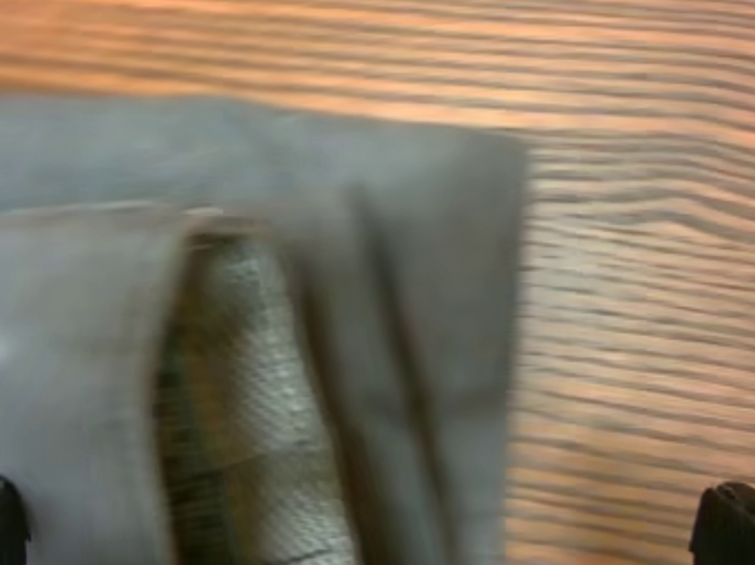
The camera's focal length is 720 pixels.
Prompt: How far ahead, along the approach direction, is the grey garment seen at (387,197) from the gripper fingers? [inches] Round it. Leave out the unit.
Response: 3

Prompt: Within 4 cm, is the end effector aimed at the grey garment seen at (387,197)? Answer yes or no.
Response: Yes

